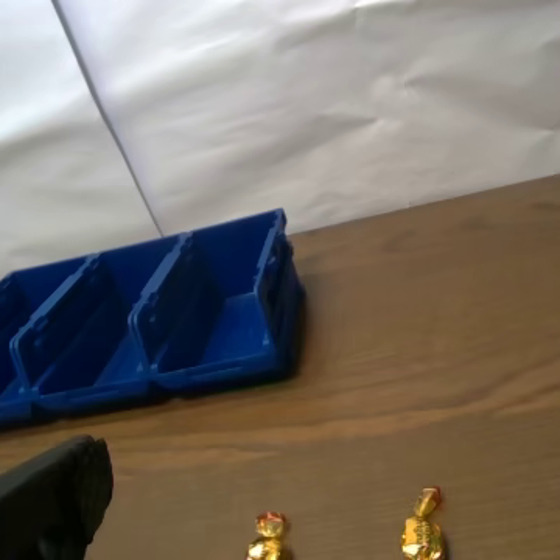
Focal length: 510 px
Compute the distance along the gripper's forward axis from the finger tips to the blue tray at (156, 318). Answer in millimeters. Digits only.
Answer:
253
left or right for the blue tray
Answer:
left
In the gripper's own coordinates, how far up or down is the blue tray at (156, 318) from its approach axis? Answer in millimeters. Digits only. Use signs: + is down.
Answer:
132
